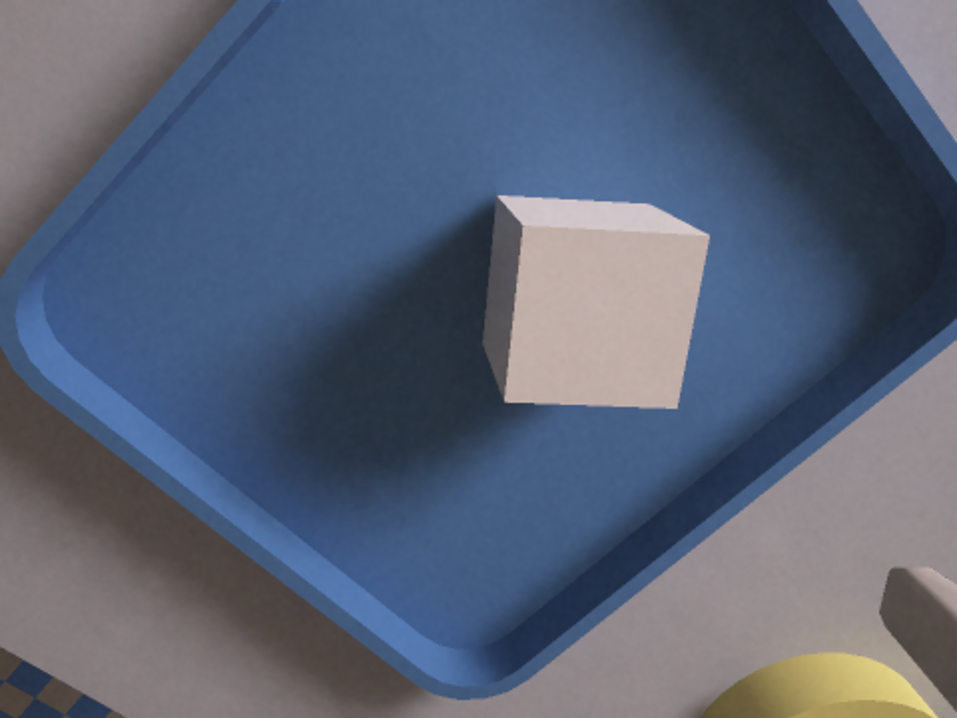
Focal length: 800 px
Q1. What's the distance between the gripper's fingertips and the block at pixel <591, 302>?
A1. About 122 mm

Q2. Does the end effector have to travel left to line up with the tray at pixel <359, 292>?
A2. Yes

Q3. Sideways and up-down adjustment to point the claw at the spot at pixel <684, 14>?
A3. Right: 71 mm, then up: 66 mm

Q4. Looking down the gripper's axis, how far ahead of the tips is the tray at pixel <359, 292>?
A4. About 158 mm

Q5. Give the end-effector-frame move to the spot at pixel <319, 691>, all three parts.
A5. Left: 40 mm, then down: 165 mm, then forward: 157 mm

